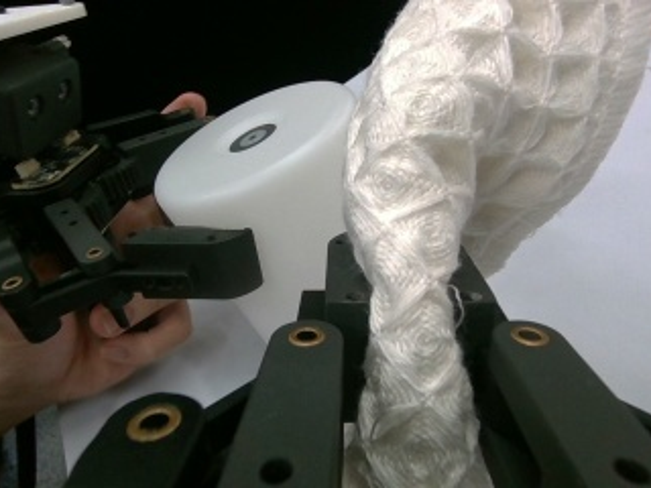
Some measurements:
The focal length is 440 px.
(1) Give the depth of the spot at pixel (379, 375) relative to the camera. No need to be exact.
Solution: 7 centimeters
(2) Based on this photo, what's the distance between the spot at pixel (456, 462) and the spot at pixel (80, 283)? No need to be exact.
Solution: 13 centimeters
(3) What's the straight distance from the spot at pixel (517, 448) over to the spot at pixel (60, 397)? No need to be exact.
Solution: 26 centimeters
(4) What is the range offset of the spot at pixel (60, 397) behind the spot at pixel (456, 462)? No need to be exact.
Solution: 18 centimeters
